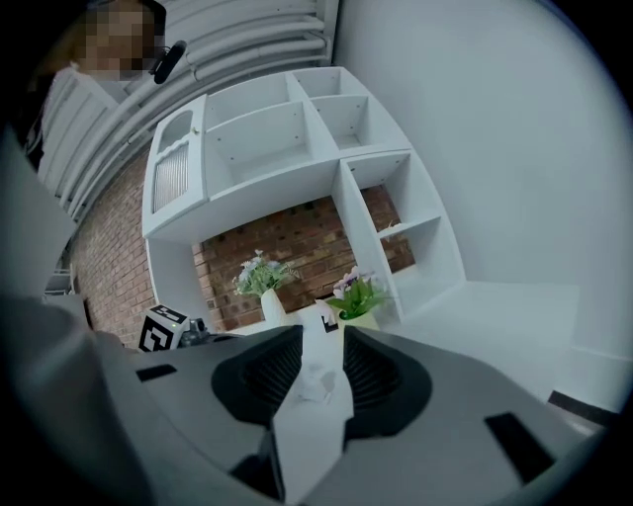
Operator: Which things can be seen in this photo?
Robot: A white shelf unit, two vases or pots of flowers, a cube with a black-and-white marker, brick surfaces, white pipes, a partly visible person and a black-and-grey gripper.
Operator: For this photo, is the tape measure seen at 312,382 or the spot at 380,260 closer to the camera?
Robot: The tape measure seen at 312,382
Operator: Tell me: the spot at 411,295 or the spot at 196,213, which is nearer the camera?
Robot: The spot at 196,213
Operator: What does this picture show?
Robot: A wide-angle view from a gripper facing a white shelf unit with flowers in front of it and brick visible through its open back.
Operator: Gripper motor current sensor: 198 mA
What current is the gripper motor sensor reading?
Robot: 198 mA
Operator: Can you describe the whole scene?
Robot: A gripper with black ribbed fingers points towards a white shelf unit that has mostly empty compartments and one cabinet door. Two containers of flowers and a cube with a black-and-white marker sit near its base, with brick showing behind. A plain pale wall is on the right, while white pipes and a person with a blurred face are at the upper left.
